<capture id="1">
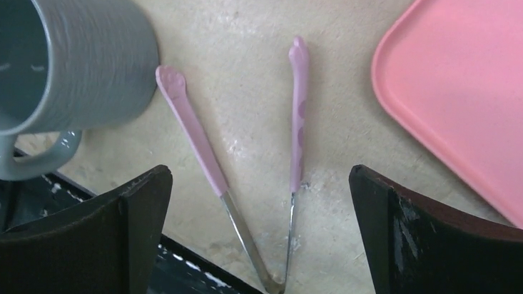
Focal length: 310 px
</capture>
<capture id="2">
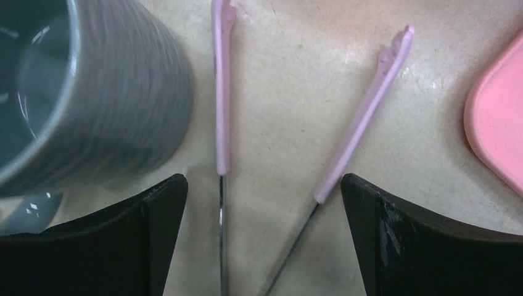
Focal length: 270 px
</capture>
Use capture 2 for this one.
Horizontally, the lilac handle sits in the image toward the right.
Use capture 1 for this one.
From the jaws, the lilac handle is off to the left as seen in the photo.
